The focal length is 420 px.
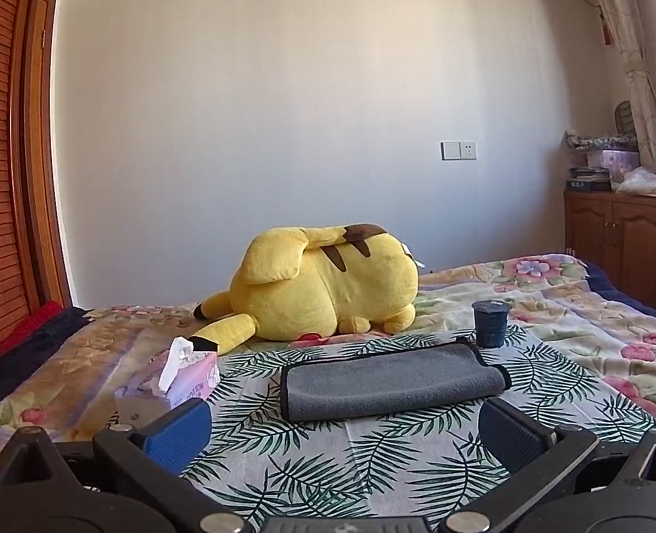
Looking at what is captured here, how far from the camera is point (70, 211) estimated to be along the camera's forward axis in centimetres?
175.2

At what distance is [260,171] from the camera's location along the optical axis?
179.4 cm

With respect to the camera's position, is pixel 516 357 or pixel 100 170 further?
pixel 100 170

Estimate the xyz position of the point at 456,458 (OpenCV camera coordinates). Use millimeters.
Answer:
(128, 191, 371)

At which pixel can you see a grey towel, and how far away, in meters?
(392, 383), 0.533 meters

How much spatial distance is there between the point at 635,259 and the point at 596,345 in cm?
107.0

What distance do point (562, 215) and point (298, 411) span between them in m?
1.919

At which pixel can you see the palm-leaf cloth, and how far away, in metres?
[372,454], 0.396 metres

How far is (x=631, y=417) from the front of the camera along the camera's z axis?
1.233 feet

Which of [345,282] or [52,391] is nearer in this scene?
[52,391]

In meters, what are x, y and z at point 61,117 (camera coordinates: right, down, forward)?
(-1.323, -0.769, 1.662)

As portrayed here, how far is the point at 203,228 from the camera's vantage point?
1.823 m

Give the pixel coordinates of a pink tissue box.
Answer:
[175, 385]

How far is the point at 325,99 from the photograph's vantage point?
1751 millimetres

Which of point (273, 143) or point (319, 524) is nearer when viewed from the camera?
point (319, 524)

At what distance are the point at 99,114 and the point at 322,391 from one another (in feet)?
6.003

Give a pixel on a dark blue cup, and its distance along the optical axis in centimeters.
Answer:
(490,322), 63.4 centimeters

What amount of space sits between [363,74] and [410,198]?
24.19 inches

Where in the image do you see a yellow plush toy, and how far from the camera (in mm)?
(327, 286), 821 mm

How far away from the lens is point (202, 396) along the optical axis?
20.64 inches

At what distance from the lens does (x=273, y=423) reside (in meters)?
0.469

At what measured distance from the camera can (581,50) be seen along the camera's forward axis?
1.715 meters
